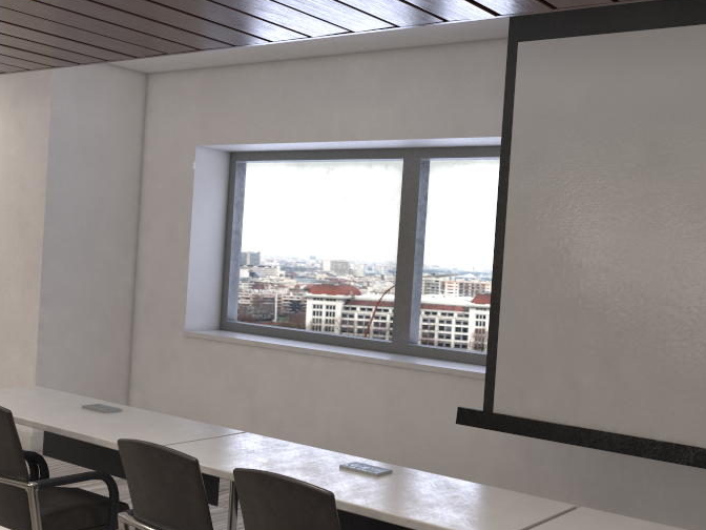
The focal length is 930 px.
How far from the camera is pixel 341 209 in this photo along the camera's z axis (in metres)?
6.82

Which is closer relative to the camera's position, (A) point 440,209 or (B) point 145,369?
(A) point 440,209

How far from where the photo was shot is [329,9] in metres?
3.45

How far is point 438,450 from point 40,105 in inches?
151

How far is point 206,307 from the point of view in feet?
24.1

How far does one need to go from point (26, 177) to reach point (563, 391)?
439 cm

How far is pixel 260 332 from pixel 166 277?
2.83 ft

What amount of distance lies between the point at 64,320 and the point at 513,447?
11.6ft

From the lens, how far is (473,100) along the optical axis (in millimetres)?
5702

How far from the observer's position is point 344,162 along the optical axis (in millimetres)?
6826

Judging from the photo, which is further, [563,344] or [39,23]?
[563,344]

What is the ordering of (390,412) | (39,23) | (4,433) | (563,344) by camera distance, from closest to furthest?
(4,433)
(39,23)
(563,344)
(390,412)

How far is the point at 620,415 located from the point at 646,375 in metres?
0.23

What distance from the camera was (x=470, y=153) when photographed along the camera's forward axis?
20.1ft

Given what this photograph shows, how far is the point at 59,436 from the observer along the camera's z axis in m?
4.75

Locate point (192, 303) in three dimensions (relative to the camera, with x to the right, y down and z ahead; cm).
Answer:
(-124, 30, 722)

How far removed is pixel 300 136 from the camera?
21.4 feet

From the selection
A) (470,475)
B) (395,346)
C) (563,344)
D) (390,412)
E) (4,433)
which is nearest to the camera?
(4,433)

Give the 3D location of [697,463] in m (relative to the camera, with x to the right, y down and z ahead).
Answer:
(1.56, 0.90, 4.19)

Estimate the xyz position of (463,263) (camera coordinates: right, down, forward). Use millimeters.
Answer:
(737, -10, 6190)

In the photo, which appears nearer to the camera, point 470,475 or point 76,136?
point 470,475

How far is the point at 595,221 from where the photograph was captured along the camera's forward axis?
4539 mm

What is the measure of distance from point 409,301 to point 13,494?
3349 mm
